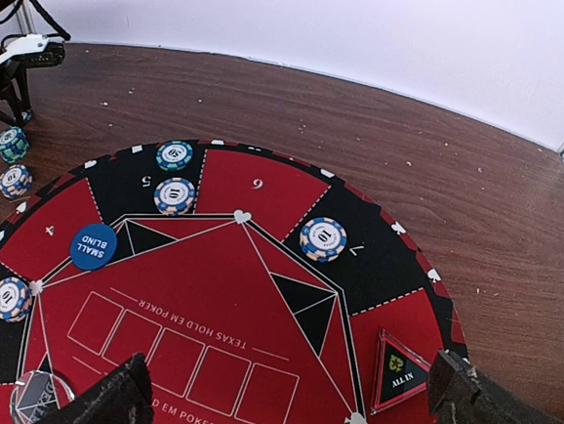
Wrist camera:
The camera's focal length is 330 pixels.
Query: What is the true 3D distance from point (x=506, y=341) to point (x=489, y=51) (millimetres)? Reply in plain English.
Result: Measured point to point, point (x=506, y=341) and point (x=489, y=51) are 420 millimetres apart.
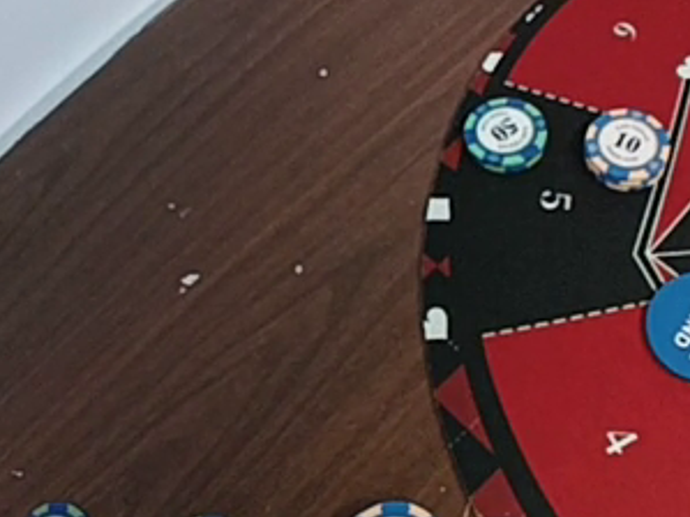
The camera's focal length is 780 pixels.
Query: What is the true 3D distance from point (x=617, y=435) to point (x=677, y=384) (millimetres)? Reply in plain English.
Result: Measured point to point, point (x=617, y=435) and point (x=677, y=384) are 33 millimetres apart.
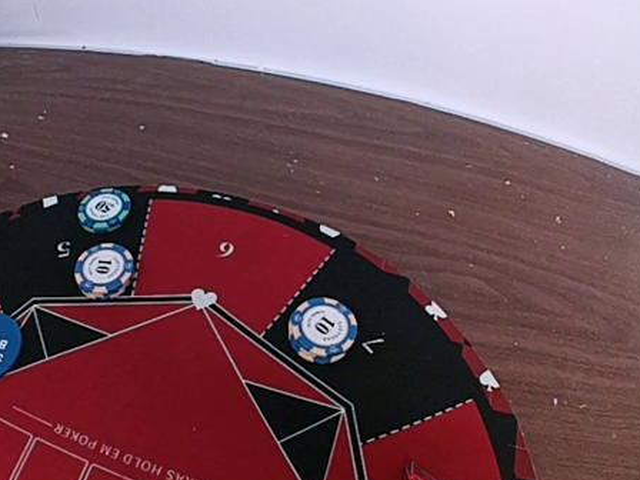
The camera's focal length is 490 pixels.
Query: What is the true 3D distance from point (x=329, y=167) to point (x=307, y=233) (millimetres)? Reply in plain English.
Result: Measured point to point, point (x=329, y=167) and point (x=307, y=233) are 81 millimetres apart.
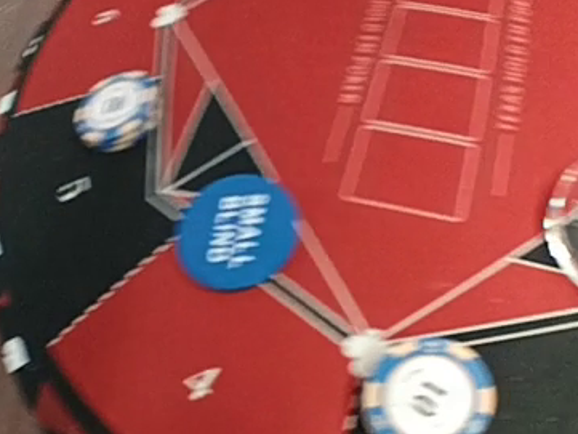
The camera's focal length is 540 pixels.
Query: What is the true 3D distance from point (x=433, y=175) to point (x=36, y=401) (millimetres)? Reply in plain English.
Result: Measured point to point, point (x=433, y=175) and point (x=36, y=401) are 187 millimetres apart.
